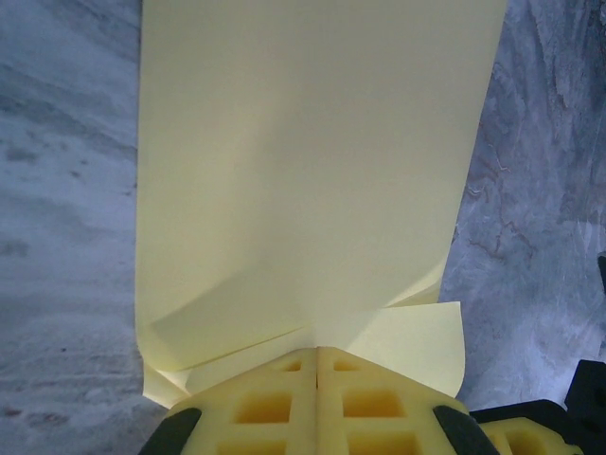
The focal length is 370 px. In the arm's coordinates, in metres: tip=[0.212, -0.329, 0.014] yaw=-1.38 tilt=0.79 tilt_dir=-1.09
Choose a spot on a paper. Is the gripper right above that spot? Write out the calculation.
Paper: pixel (308, 127)
Where the gripper would land: (308, 365)
Offset right in the picture ≈ 0.000 m
Offset up in the picture ≈ 0.058 m
Picture right, in the arm's axes = (cos(yaw), sin(yaw)) = (cos(-1.38), sin(-1.38)) = (0.190, -0.982)
Picture up, in the arm's axes = (-sin(yaw), cos(yaw)) = (0.982, 0.190)
Move = offset right × picture right + offset up × picture up = 0.000 × (0.190, -0.982) + 0.058 × (0.982, 0.190) = (0.057, 0.011) m
Target = tip + move = (0.212, -0.329) + (0.057, 0.011) = (0.269, -0.318) m
Distance to move = √(0.057² + 0.011²) = 0.058 m
Lined up (within 0.02 m)? 0.058 ≥ 0.02, so no
